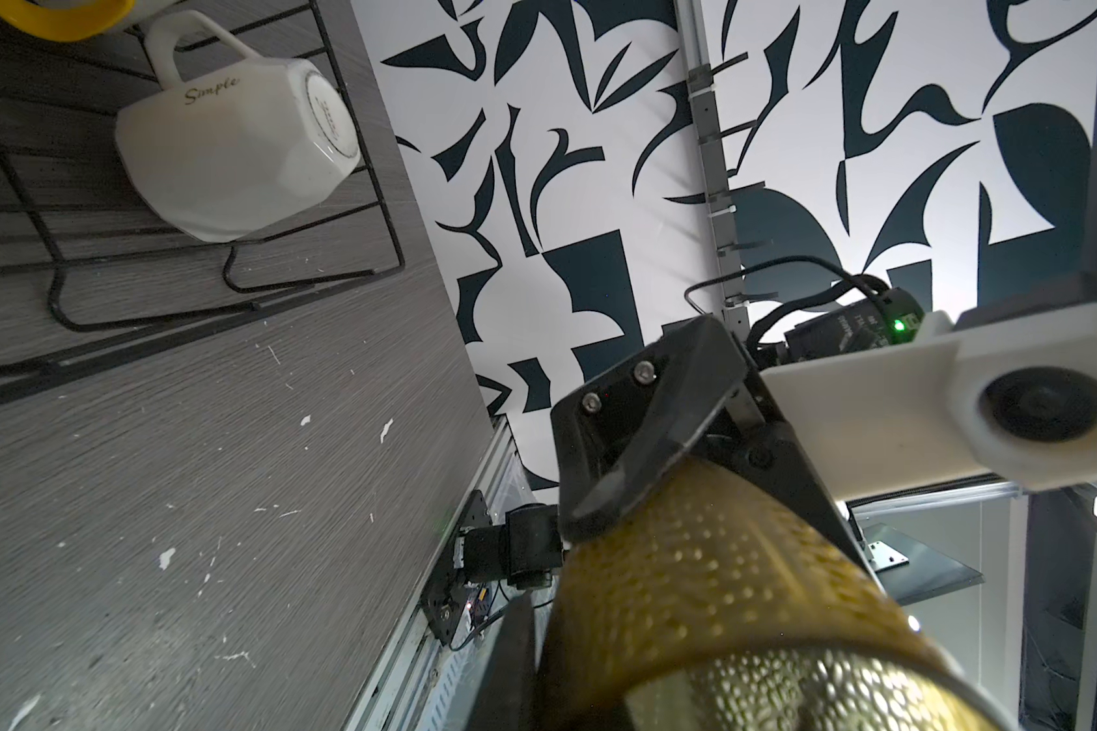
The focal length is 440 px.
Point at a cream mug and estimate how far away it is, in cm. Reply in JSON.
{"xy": [239, 148], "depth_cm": 24.1}
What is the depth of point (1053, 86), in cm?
57.4
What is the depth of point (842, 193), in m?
0.648
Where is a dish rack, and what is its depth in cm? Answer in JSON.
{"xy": [127, 234], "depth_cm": 26.7}
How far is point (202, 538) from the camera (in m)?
0.274
